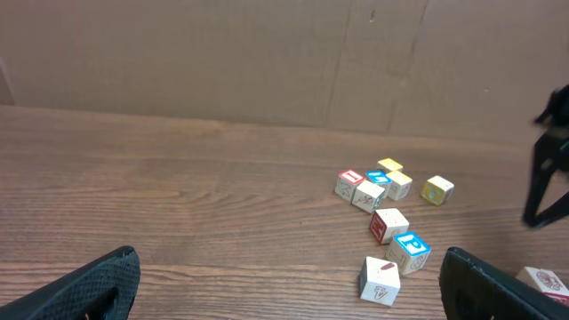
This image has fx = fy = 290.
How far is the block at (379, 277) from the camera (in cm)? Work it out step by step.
True size ≈ 3.9 cm
Edge pixels: (374, 301), (384, 261)
Size in the image = √((384 − 374)² + (301 − 261)²) = 41 px
Distance = focal length × true size / size in the image = 290 × 3.9 / 41 = 27.6 cm
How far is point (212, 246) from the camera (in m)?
0.312
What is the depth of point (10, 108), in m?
0.537
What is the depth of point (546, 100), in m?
0.647
